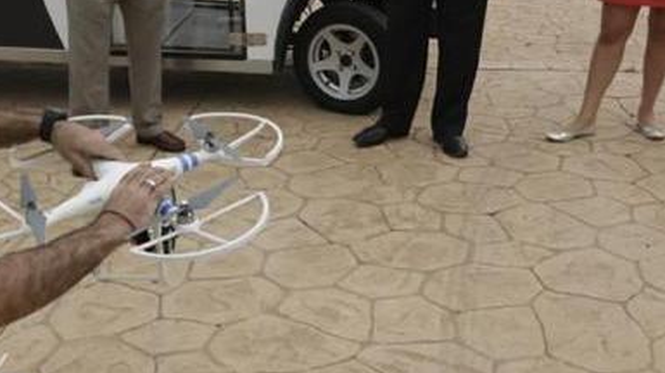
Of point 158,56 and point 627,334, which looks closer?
point 627,334

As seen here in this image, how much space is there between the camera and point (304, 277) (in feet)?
12.6

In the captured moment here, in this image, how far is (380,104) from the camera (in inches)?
219

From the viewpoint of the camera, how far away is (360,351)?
335cm

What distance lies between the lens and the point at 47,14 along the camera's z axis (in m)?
5.40

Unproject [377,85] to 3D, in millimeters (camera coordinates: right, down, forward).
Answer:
(243, -555, 5585)

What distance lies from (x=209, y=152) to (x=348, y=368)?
1270 mm

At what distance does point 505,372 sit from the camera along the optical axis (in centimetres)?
324

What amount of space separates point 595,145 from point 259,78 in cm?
233

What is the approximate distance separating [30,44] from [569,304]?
11.0ft

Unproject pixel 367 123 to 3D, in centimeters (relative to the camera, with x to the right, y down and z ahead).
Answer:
(19, -35, 558)

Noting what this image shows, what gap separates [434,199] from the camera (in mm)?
4546

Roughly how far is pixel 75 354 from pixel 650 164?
9.65ft

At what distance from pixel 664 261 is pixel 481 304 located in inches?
32.2

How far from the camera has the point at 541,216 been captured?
4.37 meters

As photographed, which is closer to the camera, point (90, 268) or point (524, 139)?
point (90, 268)

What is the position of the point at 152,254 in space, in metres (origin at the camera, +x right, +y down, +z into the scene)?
(-0.37, 0.14, 2.07)

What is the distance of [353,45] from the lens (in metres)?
5.58

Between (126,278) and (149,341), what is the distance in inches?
11.5

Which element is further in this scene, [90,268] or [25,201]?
[25,201]

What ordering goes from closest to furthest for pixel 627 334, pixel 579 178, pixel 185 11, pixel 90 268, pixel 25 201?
pixel 90 268 < pixel 25 201 < pixel 627 334 < pixel 579 178 < pixel 185 11

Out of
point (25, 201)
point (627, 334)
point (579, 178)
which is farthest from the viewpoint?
point (579, 178)

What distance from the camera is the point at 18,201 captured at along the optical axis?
4.63m
